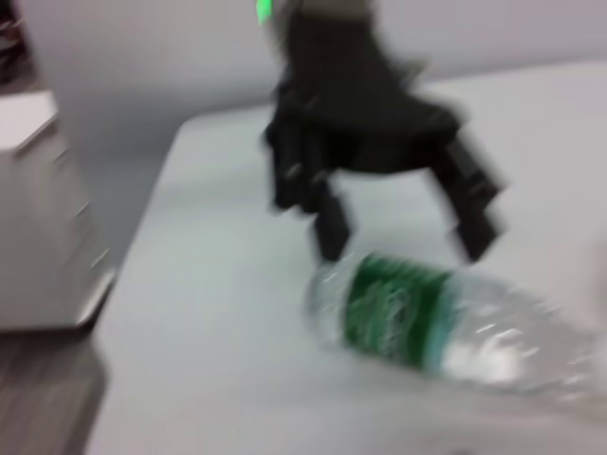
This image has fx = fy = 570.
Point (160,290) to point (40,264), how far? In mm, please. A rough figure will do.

1186 millimeters.

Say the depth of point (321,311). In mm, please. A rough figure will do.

347 millimeters.

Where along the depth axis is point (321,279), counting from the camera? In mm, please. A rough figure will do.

349 millimeters.

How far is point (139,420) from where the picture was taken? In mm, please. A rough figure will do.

345 millimeters.

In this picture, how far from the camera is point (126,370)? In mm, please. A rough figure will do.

380 millimeters.

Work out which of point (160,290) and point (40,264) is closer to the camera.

Point (160,290).

